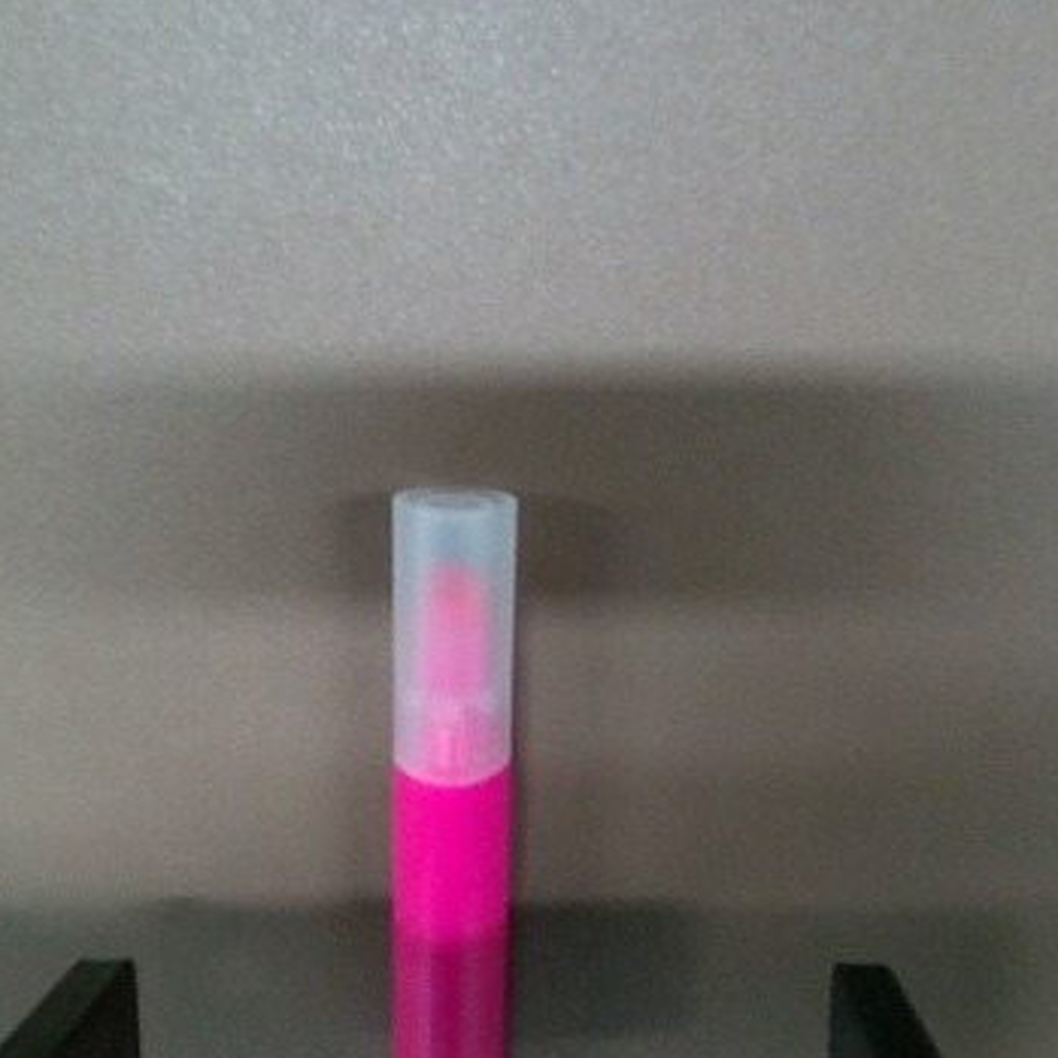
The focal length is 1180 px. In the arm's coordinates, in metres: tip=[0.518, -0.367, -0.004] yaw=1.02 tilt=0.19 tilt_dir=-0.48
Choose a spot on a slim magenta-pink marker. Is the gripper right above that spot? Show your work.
Slim magenta-pink marker: pixel (453, 841)
Going straight down, the gripper lands at: (487, 990)
Gap right in the image ≈ -0.003 m
Gap up in the image ≈ 0.028 m
Image right, in the arm's axes = (cos(yaw), sin(yaw)) = (cos(1.02), sin(1.02)) = (0.523, 0.852)
Image up, in the arm's axes = (-sin(yaw), cos(yaw)) = (-0.852, 0.523)
Move = gap right × image right + gap up × image up = -0.003 × (0.523, 0.852) + 0.028 × (-0.852, 0.523) = (-0.025, 0.012) m
Target = tip + move = (0.518, -0.367) + (-0.025, 0.012) = (0.493, -0.355) m
Distance to move = √((-0.025)² + 0.012²) = 0.028 m
Lined up (within 0.02 m)? 0.028 ≥ 0.02, so no
